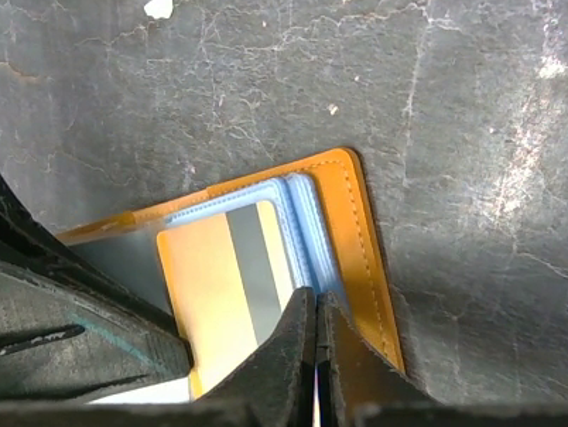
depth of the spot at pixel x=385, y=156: 13.8 cm
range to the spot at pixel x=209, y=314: 17.8 cm
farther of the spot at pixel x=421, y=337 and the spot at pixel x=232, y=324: the spot at pixel x=232, y=324
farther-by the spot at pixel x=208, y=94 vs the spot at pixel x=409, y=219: 4.4 cm
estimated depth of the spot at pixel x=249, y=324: 16.8 cm
